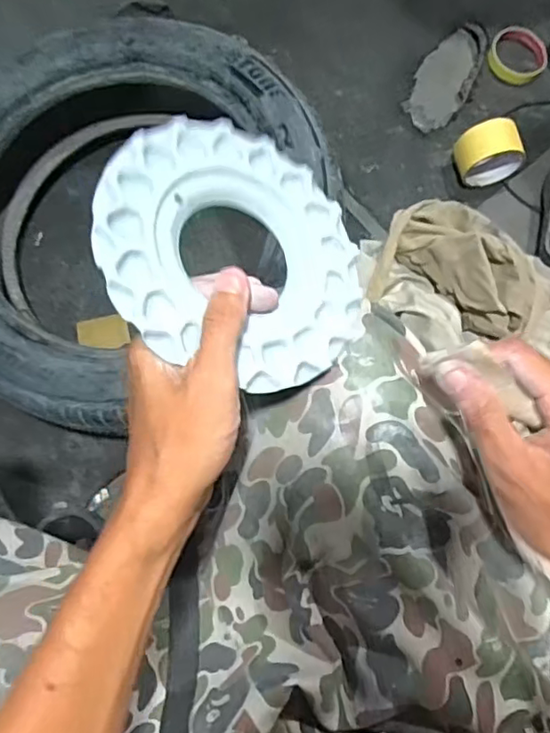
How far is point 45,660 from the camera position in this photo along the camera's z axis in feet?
0.88

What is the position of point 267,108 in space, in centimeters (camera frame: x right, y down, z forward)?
(-0.9, -30.5, 69.8)

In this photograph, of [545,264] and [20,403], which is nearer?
[20,403]

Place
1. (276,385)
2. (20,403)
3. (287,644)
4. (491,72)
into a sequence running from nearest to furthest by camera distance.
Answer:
1. (276,385)
2. (287,644)
3. (20,403)
4. (491,72)

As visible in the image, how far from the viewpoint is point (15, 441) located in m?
0.78

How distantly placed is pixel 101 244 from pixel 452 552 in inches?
10.86

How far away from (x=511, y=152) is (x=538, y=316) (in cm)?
24.0

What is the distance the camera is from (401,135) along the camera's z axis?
2.848ft

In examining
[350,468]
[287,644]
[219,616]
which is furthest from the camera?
[219,616]

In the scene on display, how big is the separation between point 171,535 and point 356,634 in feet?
0.56

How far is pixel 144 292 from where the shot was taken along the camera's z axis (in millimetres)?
307

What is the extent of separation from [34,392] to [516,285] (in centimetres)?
54.4

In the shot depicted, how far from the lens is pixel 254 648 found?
41.8 centimetres

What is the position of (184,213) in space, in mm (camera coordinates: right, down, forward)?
(-52, -88, 338)

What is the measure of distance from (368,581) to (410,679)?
0.196ft

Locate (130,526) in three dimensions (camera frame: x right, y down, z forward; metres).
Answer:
(-0.069, 0.076, 0.282)

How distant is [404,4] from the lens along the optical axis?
92.3cm

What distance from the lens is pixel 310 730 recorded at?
0.39 m

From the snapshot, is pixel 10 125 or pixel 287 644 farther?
pixel 10 125

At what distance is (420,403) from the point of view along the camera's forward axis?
386 millimetres

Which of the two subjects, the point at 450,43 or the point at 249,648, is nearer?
the point at 249,648

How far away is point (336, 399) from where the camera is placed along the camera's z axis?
36.8 centimetres
